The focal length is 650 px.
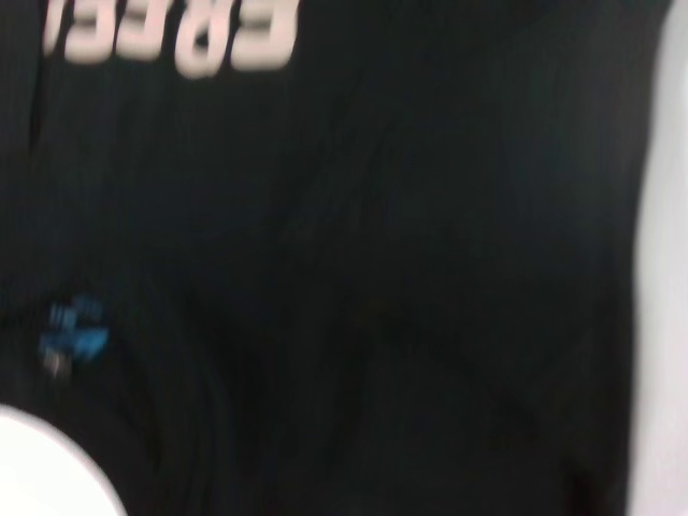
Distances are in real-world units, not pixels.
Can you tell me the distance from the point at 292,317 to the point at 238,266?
3.8 centimetres

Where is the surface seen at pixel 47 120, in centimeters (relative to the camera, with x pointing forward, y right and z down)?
(36.5, -16.8, -7.7)

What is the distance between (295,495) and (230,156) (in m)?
0.153

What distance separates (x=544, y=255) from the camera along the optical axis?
23.4cm

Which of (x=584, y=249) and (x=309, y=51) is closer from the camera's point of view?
(x=584, y=249)

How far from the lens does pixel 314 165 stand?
285 millimetres

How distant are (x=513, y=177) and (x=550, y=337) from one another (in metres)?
0.061

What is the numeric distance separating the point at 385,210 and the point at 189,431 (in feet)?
0.412

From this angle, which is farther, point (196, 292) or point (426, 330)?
point (196, 292)

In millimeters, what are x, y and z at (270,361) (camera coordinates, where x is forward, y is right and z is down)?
(271, -33, 42)

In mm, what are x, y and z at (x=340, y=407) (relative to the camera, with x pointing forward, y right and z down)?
(253, -4, 58)

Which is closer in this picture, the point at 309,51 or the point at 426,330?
the point at 426,330

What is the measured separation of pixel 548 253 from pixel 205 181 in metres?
0.162

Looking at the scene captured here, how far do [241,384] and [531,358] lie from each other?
0.392 feet

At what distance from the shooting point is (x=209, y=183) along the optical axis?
0.307 metres

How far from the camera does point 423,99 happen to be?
0.881 feet

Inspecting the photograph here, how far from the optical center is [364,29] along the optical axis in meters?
0.288

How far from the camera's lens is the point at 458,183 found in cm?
25.4

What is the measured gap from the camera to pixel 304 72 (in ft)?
0.976

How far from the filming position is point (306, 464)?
253 millimetres

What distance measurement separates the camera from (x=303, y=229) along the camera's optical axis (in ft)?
0.916
